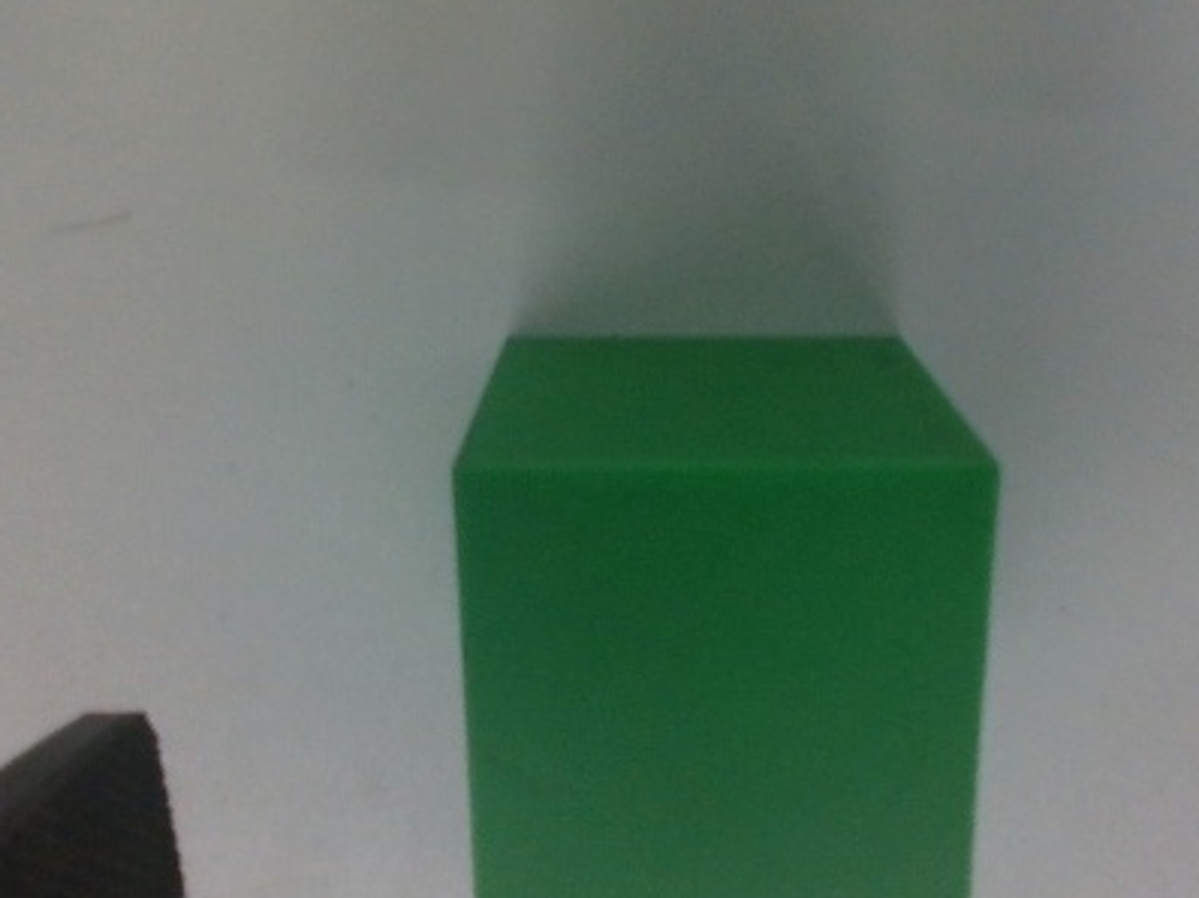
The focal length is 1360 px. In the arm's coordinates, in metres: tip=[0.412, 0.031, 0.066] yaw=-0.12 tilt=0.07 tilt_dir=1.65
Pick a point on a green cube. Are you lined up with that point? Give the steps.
Green cube: at (727, 637)
Going straight down, the gripper lands at: (694, 704)
Gap right in the picture ≈ 0.003 m
Gap up in the picture ≈ 0.007 m
Picture right, in the arm's axes = (cos(yaw), sin(yaw)) = (cos(-0.12), sin(-0.12)) = (0.993, -0.120)
Picture up, in the arm's axes = (-sin(yaw), cos(yaw)) = (0.120, 0.993)
Move = gap right × picture right + gap up × picture up = 0.003 × (0.993, -0.120) + 0.007 × (0.120, 0.993) = (0.004, 0.007) m
New position = tip + move = (0.412, 0.031) + (0.004, 0.007) = (0.416, 0.038) m
Length of the move = √(0.004² + 0.007²) = 0.008 m
Lined up (within 0.02 m)? 0.008 < 0.02, so yes
